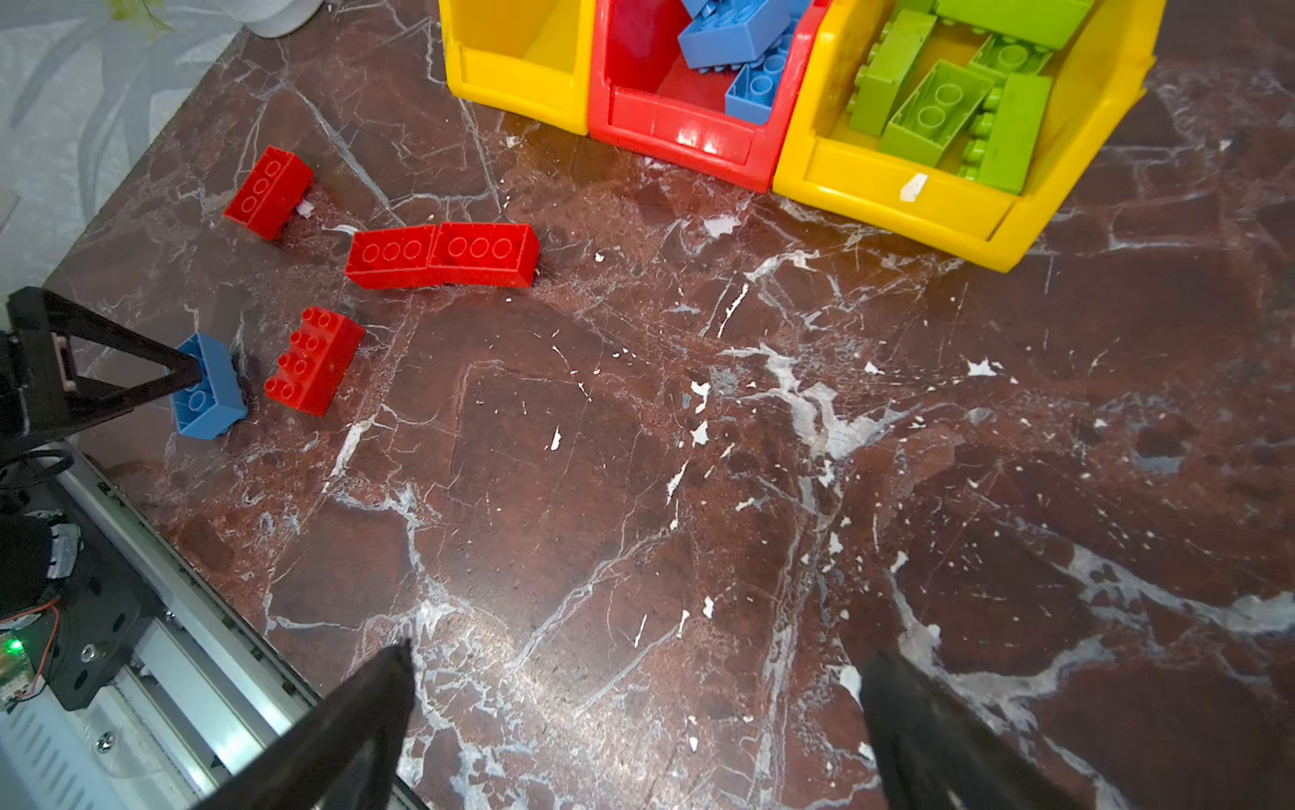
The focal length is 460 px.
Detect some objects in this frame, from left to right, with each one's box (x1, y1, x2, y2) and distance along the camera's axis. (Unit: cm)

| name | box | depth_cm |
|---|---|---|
| red toy brick | [225, 146, 314, 241] | 34.8 |
| red toy brick | [265, 306, 366, 416] | 29.5 |
| red toy brick | [345, 225, 441, 290] | 30.3 |
| red toy brick | [430, 223, 540, 288] | 28.3 |
| yellow plastic bin | [440, 0, 595, 135] | 35.5 |
| red plastic bin | [589, 0, 830, 192] | 26.2 |
| blue toy brick | [726, 27, 794, 126] | 27.2 |
| yellow plastic bin | [774, 0, 1166, 272] | 22.9 |
| green toy brick | [848, 10, 937, 136] | 24.5 |
| green toy brick | [880, 59, 994, 167] | 24.1 |
| green toy brick | [959, 74, 1053, 194] | 22.0 |
| green toy brick | [968, 34, 1053, 84] | 24.8 |

